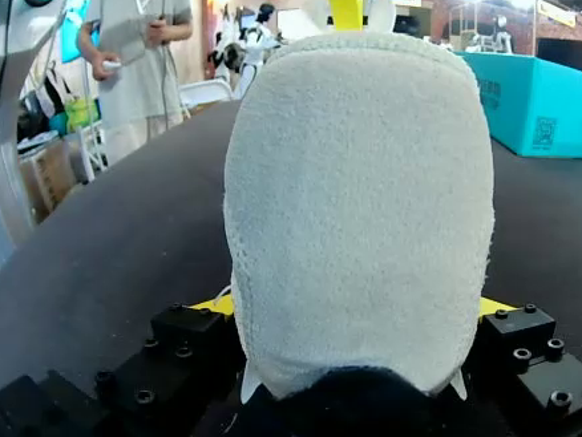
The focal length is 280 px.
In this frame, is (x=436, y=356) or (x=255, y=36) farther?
(x=255, y=36)

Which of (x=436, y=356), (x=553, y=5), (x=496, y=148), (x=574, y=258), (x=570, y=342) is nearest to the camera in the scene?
(x=436, y=356)

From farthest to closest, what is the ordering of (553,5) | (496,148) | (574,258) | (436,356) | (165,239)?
(553,5), (496,148), (165,239), (574,258), (436,356)

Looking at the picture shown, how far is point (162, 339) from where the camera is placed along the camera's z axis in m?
0.074

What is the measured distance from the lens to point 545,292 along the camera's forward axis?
0.111m

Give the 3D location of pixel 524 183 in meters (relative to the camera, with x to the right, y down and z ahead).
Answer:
(0.243, -0.032, 0.218)

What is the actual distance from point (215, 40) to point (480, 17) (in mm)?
5236

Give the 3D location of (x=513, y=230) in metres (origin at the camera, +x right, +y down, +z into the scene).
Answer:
(0.167, 0.013, 0.164)

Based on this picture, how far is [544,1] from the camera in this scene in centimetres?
244.4

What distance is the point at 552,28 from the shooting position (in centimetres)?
262.6

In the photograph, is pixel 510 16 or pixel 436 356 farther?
pixel 510 16

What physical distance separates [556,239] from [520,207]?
0.171 feet

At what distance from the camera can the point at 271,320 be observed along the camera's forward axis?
60 millimetres

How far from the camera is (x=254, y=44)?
262.2 centimetres

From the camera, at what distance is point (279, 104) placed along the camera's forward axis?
55 millimetres

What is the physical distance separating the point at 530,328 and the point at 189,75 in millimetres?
4647

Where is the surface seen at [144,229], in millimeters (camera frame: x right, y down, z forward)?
(-136, 12, 232)

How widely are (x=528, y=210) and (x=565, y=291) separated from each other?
102 mm

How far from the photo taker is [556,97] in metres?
0.216

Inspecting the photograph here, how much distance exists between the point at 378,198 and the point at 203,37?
508.5 centimetres

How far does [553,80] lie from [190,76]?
456.5cm

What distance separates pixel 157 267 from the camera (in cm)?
18.6

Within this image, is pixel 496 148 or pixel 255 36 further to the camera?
pixel 255 36
